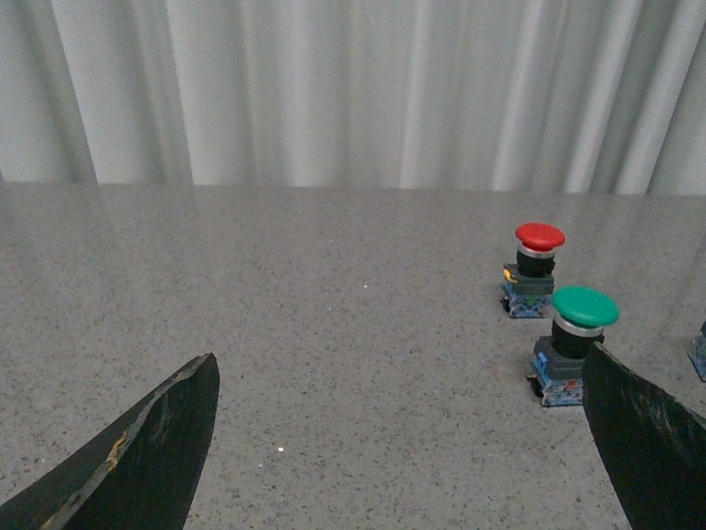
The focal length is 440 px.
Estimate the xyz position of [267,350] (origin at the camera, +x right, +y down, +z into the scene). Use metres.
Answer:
(-0.065, 0.061, 0.339)

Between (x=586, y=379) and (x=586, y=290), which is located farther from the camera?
(x=586, y=290)

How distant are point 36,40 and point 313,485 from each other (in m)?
0.706

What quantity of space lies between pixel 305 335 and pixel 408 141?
392 millimetres

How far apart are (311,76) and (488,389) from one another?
485 mm

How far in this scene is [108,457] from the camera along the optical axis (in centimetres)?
6.6

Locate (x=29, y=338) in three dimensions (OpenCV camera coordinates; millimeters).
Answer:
(-256, 53, 346)

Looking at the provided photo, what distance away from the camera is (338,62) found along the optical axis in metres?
0.606

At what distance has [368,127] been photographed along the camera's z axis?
648 mm

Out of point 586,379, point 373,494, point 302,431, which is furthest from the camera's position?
point 302,431

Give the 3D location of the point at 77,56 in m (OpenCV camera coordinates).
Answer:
(-0.368, -0.287, 0.584)

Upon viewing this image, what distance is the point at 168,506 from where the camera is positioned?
7.8cm

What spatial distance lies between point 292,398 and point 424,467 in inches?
3.79

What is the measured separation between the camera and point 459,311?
0.388m

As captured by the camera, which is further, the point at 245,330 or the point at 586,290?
the point at 245,330

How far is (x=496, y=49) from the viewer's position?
1.958 ft

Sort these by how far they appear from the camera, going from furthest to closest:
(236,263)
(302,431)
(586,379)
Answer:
(236,263) → (302,431) → (586,379)

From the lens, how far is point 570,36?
59.2 cm

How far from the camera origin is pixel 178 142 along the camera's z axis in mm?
665

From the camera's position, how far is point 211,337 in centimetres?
35.2

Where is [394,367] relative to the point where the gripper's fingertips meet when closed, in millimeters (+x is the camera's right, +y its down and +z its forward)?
(22, 49, 222)

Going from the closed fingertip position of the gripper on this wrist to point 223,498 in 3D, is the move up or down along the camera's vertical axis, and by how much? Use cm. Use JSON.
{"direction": "down", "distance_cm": 9.8}

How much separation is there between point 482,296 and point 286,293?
183 millimetres

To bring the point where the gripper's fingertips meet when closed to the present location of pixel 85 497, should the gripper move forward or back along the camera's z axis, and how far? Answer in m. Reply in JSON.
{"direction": "back", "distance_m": 0.042}

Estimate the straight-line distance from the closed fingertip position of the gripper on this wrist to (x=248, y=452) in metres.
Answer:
0.189

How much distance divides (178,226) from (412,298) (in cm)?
31.5

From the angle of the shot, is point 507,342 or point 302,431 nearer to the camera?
point 302,431
